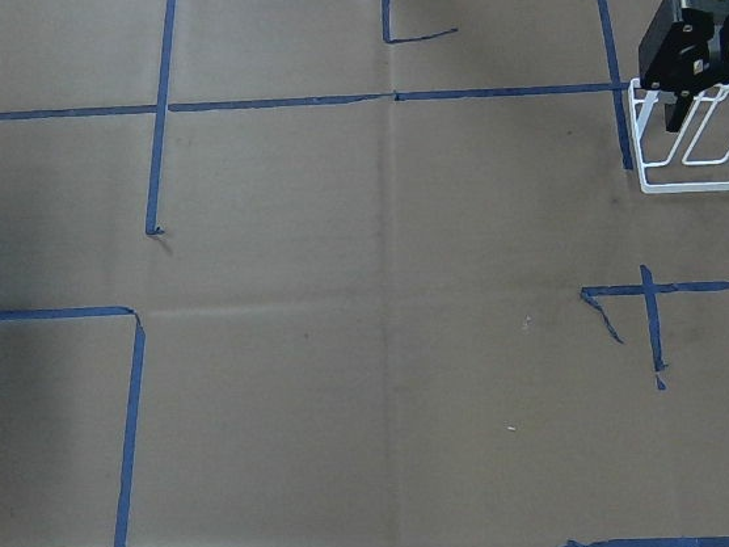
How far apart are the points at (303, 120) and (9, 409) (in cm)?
41.6
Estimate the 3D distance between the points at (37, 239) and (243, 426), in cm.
30.5
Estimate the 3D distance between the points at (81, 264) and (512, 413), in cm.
45.0
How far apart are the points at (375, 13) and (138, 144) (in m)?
0.304
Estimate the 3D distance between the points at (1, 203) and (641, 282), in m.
0.653
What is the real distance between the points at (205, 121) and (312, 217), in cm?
17.0
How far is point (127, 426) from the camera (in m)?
0.843
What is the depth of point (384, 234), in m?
0.913
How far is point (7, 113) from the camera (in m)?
0.999
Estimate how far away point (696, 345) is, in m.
0.851
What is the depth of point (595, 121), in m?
0.952
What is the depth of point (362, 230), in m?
0.917
